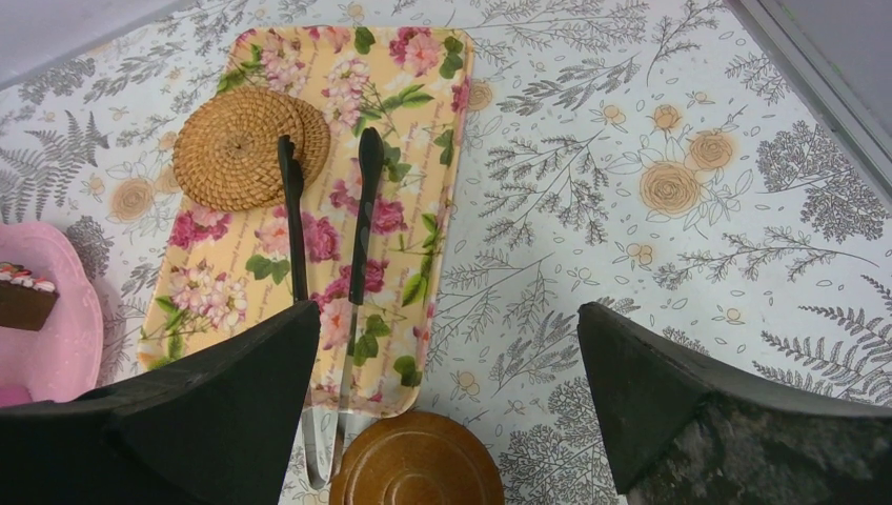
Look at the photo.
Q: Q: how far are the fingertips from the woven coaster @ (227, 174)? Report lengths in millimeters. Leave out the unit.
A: 275
